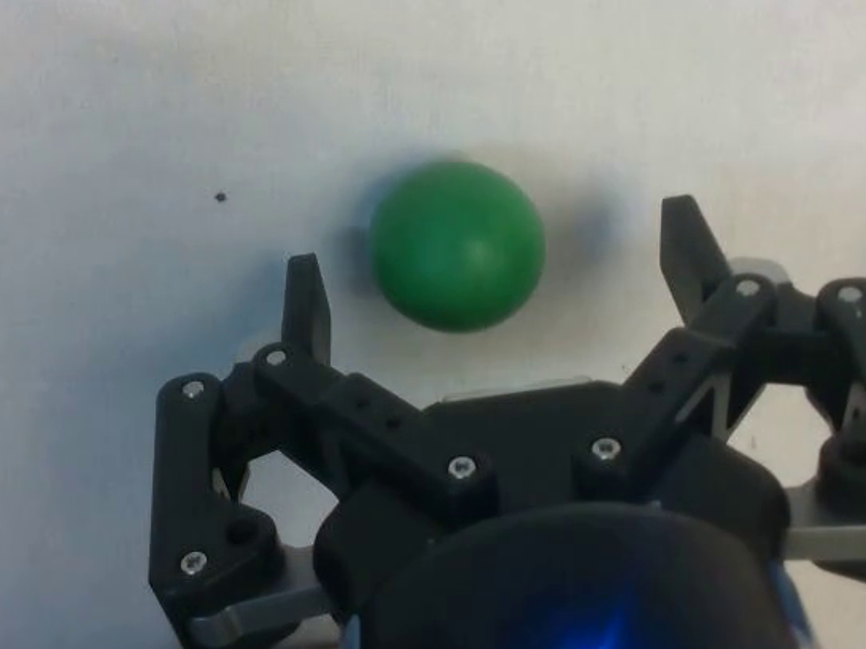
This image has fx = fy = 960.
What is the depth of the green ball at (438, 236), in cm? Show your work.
Actual size ≈ 4.4 cm
Opposite edges: (380, 202), (533, 291)
Size in the image = √((533 - 380)² + (291 - 202)²) = 177 px
Distance = focal length · actual size / size in the image = 960 · 4.4 / 177 = 23.9 cm
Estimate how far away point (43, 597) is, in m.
0.34
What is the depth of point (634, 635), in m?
0.10
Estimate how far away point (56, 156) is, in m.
0.25
